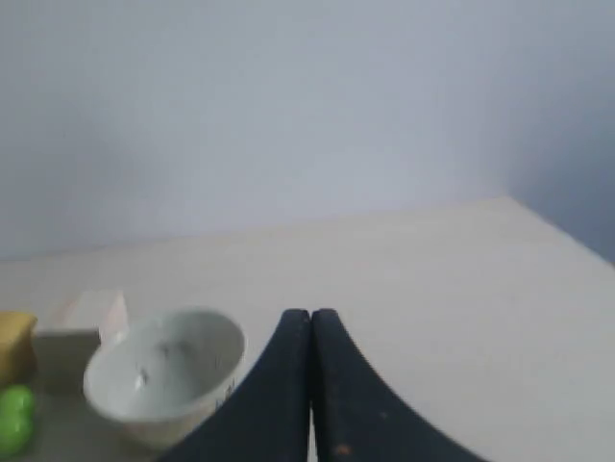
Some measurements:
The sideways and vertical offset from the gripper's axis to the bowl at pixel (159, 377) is 5 inches left and 8 inches down.
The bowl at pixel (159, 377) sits 14 inches from the gripper's fingertips.
